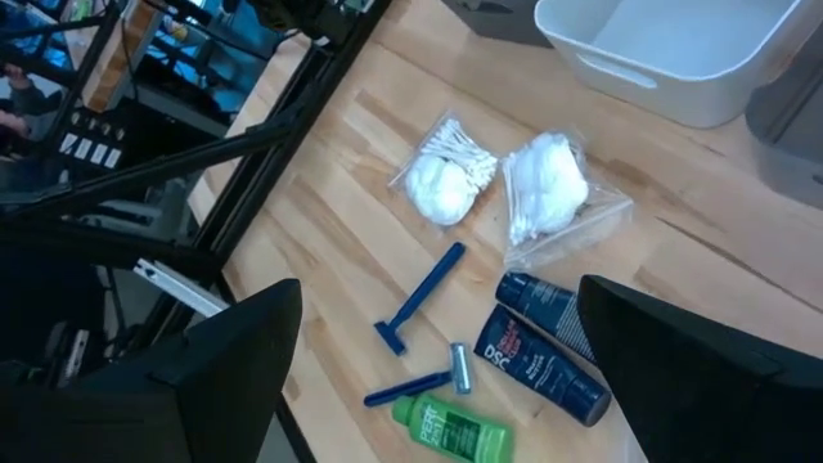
[request] Point to the green bottle, then give the depth in inches.
[reply] [444, 425], 12.3 inches
